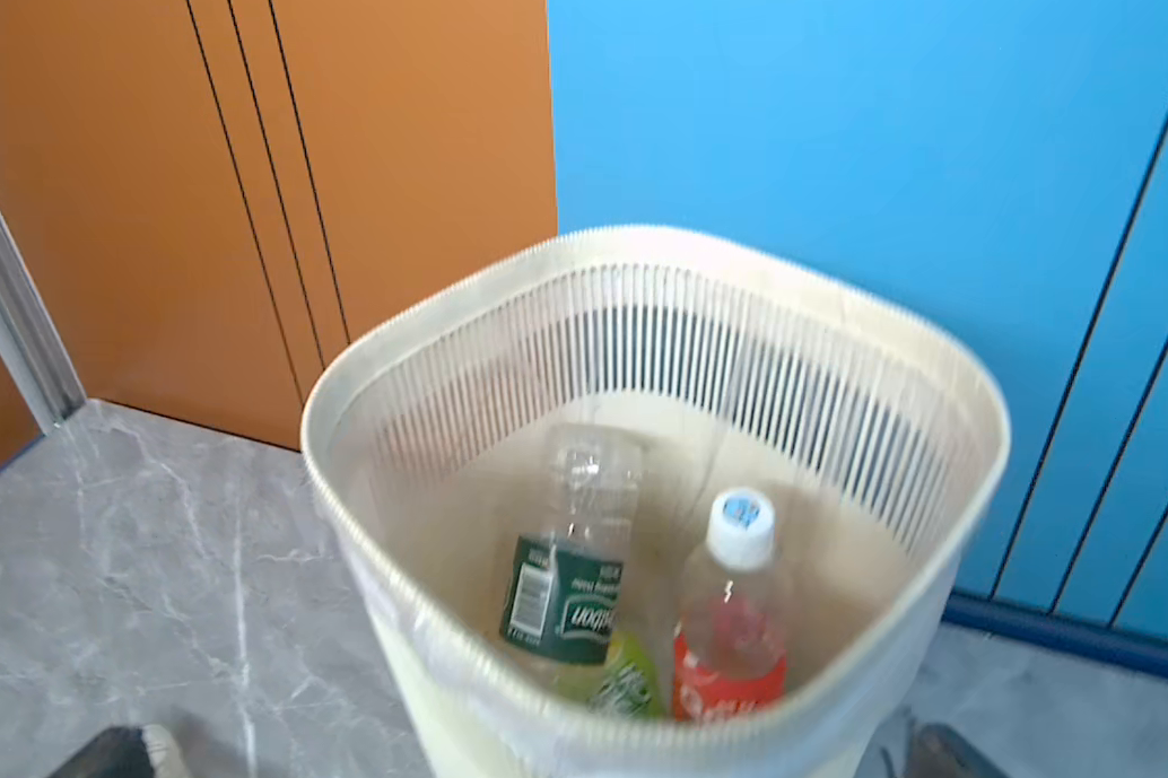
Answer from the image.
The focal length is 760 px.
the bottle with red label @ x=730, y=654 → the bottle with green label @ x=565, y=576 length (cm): 9.5
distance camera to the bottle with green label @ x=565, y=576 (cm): 43.0
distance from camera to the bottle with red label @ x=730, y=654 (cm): 39.1
